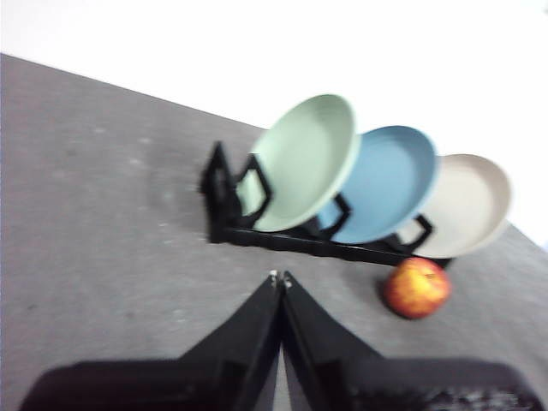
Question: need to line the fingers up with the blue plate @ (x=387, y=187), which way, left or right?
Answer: My answer: right.

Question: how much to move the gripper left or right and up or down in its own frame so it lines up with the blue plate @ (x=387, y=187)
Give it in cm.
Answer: Move 15.2 centimetres to the right and 9.7 centimetres down.

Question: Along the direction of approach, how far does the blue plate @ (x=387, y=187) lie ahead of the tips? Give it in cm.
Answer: Looks like 41.0 centimetres.

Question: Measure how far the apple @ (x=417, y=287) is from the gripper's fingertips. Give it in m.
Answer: That's about 0.377 metres.

